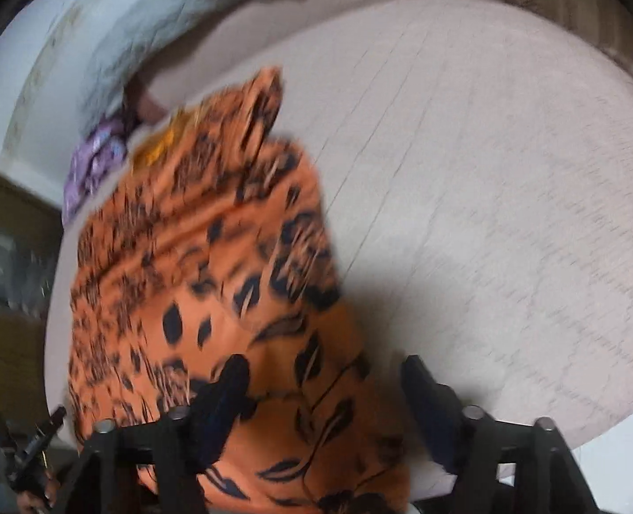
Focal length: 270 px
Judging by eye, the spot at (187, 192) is 10.2 inches from the camera.
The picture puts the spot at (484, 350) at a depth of 4.0 inches.
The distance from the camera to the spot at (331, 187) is 7.1 inches.
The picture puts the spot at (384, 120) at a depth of 7.3 inches.
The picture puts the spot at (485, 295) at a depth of 4.4 inches.
